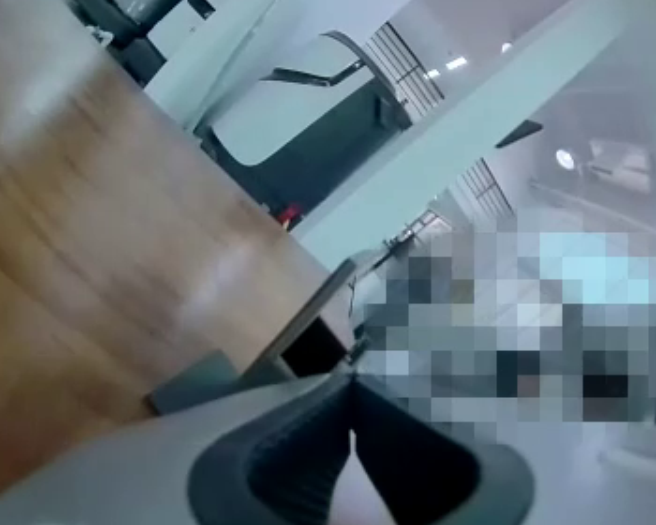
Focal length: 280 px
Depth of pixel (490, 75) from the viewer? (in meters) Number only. 0.788
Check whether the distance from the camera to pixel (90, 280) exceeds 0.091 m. Yes.
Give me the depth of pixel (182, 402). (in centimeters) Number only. 17.9
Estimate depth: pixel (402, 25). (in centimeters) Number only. 502.3
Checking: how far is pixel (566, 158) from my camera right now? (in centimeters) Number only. 539.0
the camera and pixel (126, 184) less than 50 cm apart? Yes.
